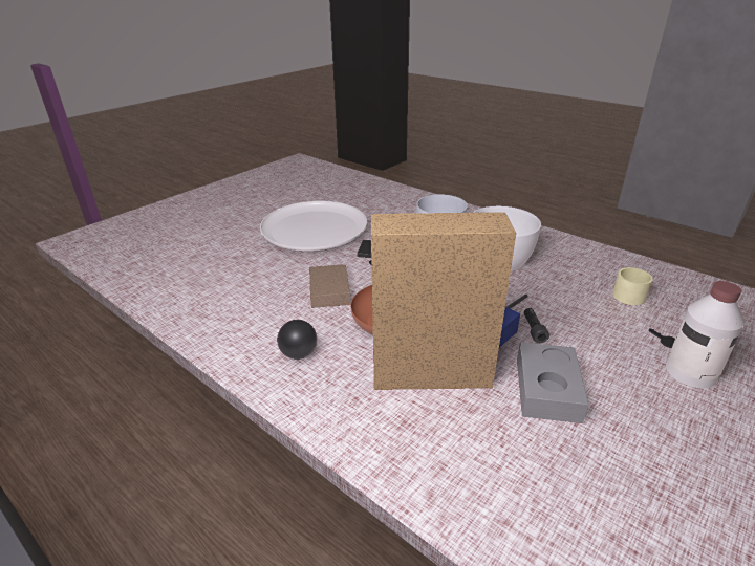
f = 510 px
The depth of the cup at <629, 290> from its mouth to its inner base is 36 millimeters.
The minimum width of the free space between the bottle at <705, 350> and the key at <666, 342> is 18 millimeters.
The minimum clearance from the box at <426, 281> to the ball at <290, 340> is 83 millimeters.
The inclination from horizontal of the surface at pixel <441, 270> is 90°.
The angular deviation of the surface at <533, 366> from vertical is 90°.
